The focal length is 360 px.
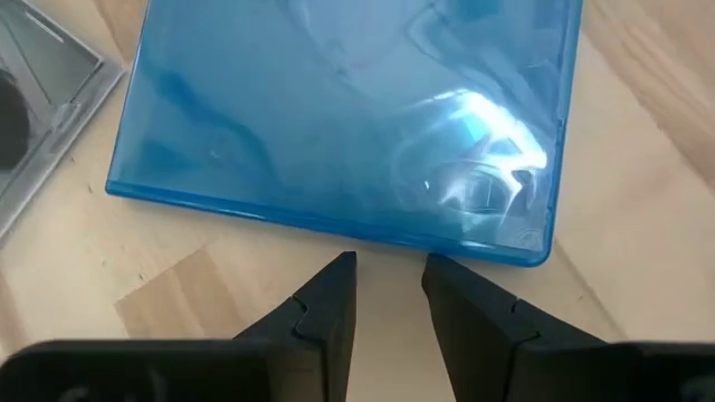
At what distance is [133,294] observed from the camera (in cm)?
12.0

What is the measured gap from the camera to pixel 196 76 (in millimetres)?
112

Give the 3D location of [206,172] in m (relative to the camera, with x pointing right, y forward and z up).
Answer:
(-0.046, 0.108, 0.009)

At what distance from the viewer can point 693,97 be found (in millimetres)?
107

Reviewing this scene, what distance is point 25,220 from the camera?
12.7 cm

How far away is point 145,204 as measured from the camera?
123mm

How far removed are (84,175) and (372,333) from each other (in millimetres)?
113

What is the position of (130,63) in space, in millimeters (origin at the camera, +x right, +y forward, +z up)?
(-82, 129, 50)

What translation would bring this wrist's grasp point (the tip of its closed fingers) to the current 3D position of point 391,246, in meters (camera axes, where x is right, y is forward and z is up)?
(0.000, 0.003, 0.005)

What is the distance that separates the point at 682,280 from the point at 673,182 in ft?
0.09

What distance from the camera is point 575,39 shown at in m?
0.11

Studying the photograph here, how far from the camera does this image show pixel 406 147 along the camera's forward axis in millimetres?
105

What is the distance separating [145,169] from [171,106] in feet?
0.07

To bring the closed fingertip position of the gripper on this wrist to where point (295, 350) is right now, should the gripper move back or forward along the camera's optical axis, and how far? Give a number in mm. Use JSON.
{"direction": "back", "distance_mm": 66}

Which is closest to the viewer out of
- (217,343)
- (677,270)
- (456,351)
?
(217,343)

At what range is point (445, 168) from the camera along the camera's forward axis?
103mm

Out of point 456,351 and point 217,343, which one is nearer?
point 217,343

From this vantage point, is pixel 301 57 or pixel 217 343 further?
pixel 301 57

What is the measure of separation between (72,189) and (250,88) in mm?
76

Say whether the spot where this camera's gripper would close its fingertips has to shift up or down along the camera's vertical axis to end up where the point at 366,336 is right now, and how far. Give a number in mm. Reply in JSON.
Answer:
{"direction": "down", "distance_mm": 22}

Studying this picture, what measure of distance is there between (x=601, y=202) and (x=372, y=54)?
8.2cm

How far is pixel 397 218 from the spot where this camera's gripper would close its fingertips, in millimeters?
16

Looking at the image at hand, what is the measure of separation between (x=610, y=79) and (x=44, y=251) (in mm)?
195

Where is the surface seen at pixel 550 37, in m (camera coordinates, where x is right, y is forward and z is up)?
(0.056, 0.105, 0.049)

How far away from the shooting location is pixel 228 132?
0.11 meters

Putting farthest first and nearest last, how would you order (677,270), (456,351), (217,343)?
1. (677,270)
2. (456,351)
3. (217,343)
